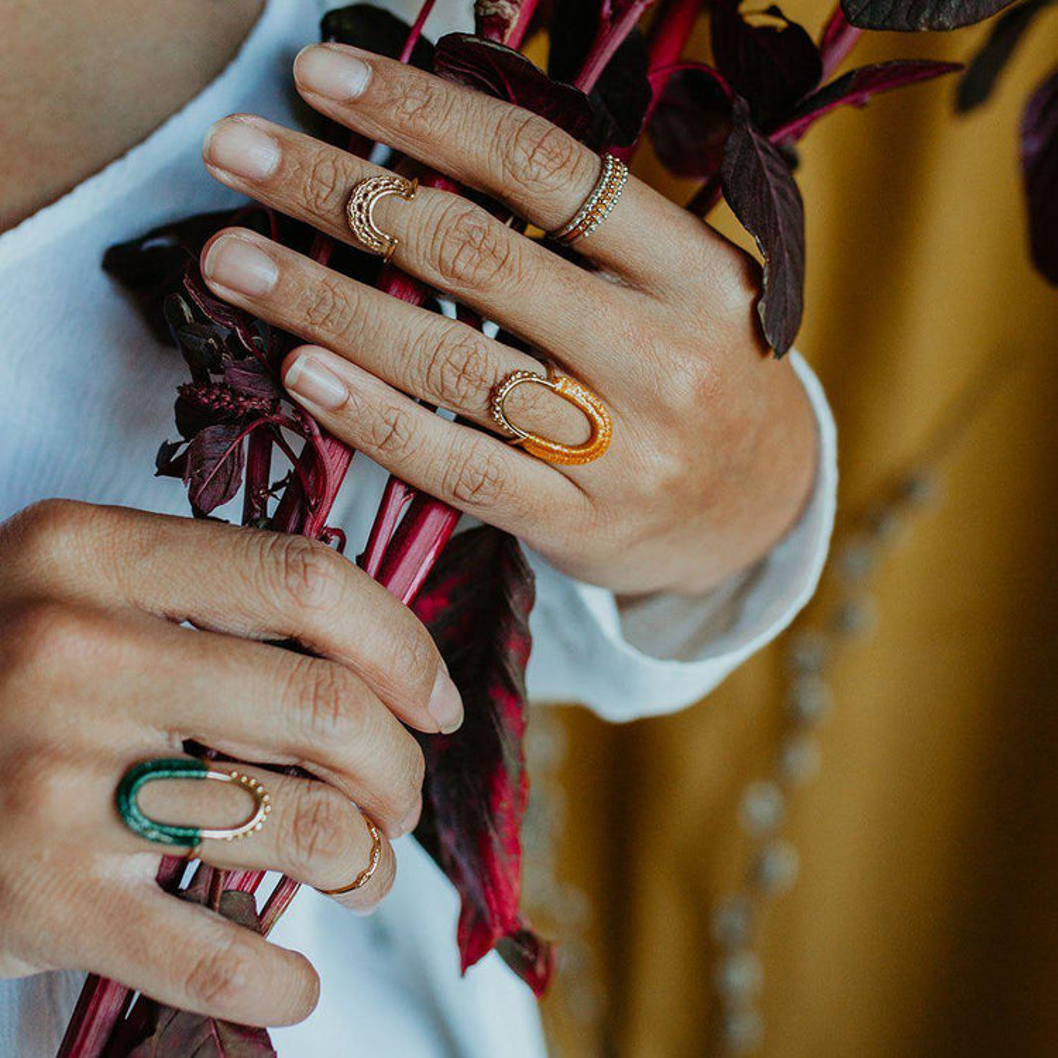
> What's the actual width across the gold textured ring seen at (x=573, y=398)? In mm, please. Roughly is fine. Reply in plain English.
That'd be about 19 millimetres.
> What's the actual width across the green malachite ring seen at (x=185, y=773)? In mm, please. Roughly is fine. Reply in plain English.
That'd be about 16 millimetres.
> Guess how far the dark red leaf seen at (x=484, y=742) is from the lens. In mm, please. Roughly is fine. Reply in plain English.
It's about 355 millimetres away.
